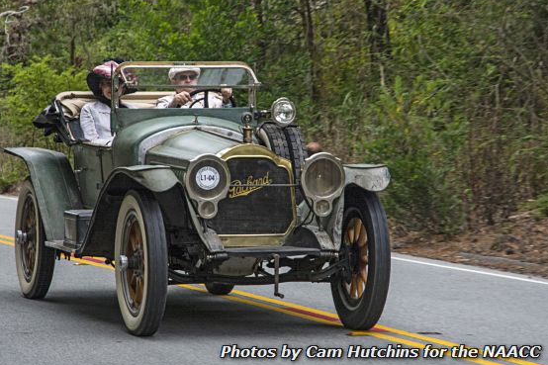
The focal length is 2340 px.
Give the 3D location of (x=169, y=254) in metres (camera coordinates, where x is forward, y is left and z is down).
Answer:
(16.67, 0.74, 0.51)

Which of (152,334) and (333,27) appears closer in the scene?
(152,334)

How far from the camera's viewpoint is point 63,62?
64.1 meters

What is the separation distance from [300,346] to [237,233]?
1.37 metres

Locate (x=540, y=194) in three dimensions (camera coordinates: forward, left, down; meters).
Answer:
(30.36, -3.46, 0.15)

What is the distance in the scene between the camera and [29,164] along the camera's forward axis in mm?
19976

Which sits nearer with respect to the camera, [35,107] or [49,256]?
[49,256]

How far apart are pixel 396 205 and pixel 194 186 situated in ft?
44.3

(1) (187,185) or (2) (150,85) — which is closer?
(1) (187,185)

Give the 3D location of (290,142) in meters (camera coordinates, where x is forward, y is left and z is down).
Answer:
(16.88, -0.12, -0.29)

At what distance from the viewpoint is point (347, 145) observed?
35.8 m

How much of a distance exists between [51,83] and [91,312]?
37.0 m

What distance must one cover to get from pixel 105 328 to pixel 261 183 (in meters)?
1.59

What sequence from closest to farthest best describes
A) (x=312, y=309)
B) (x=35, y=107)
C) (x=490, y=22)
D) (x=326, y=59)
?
(x=312, y=309), (x=490, y=22), (x=326, y=59), (x=35, y=107)

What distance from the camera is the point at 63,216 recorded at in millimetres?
19338

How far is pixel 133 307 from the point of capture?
1631cm

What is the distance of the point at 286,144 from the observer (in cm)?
1689

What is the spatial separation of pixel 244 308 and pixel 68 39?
49236 millimetres

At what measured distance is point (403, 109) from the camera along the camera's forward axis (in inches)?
1261

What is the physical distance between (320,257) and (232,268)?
61cm

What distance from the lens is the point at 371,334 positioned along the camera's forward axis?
639 inches

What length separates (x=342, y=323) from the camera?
17035mm

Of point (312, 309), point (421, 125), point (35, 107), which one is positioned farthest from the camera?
point (35, 107)
